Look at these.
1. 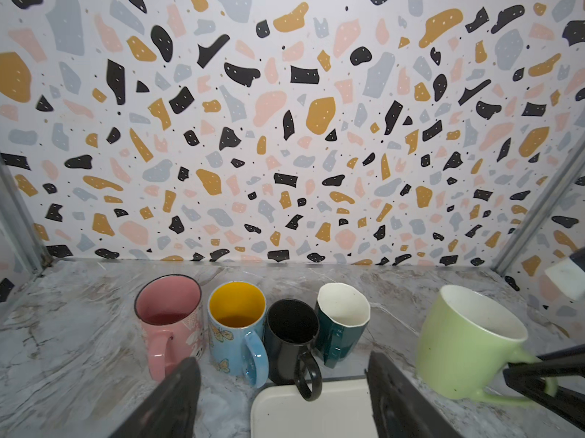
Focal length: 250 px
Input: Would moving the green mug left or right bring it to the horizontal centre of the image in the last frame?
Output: Left
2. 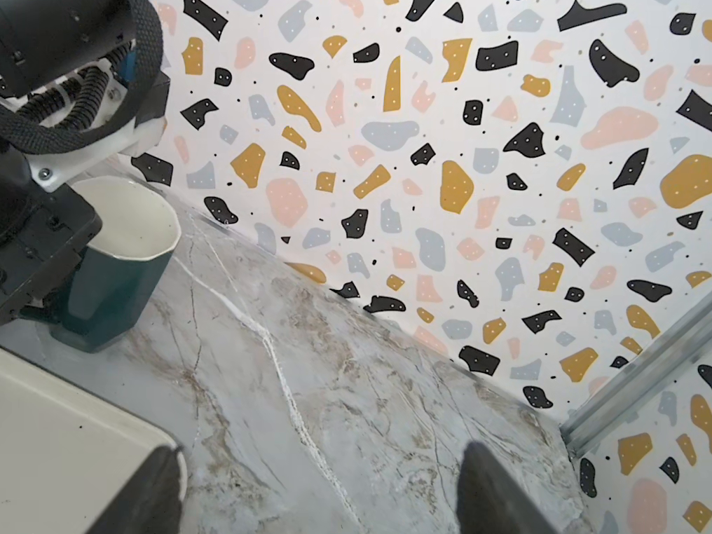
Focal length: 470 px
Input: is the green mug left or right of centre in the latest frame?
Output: Left
